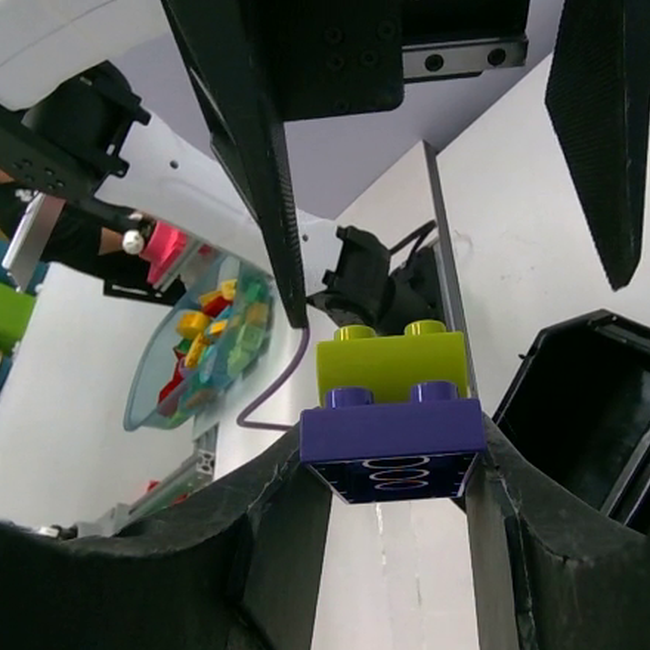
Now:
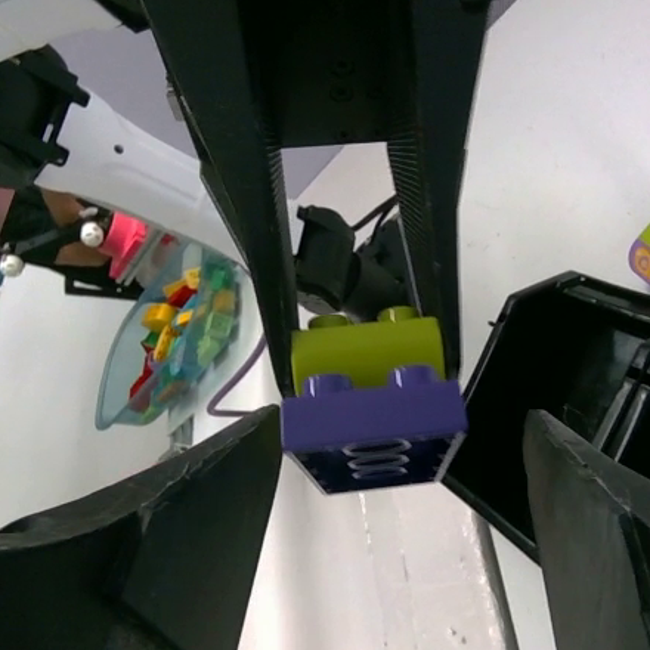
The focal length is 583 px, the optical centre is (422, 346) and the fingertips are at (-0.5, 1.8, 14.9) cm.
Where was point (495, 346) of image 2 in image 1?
[524, 379]
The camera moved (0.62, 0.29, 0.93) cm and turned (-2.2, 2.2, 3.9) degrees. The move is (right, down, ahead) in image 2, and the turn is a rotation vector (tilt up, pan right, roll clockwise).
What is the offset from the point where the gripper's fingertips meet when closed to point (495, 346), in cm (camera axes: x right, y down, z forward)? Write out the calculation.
Same point in image 1: (524, 379)
Lens distortion: small
With the camera's turn undone = (524, 379) rotated by (2.2, -2.2, -3.9) degrees = (502, 350)
Disparity in x = 502 − 495 = 7 px, too small to triangulate
Depth by eye ≈ 41.0 cm
Right of the camera = (x − centre x) × depth / focal length = (495 − 422) × 41.0 / 583 = 5.1 cm
Down from the camera = (y − centre y) × depth / focal length = (346 − 346) × 41.0 / 583 = 0.0 cm
From the fingertips = (right, down, depth) − fingertips = (5.1, 0.0, 41.0) − (-0.5, 1.8, 14.9) = (5.6, -1.8, 26.1) cm
If I closed now, would that point be between the fingertips? no
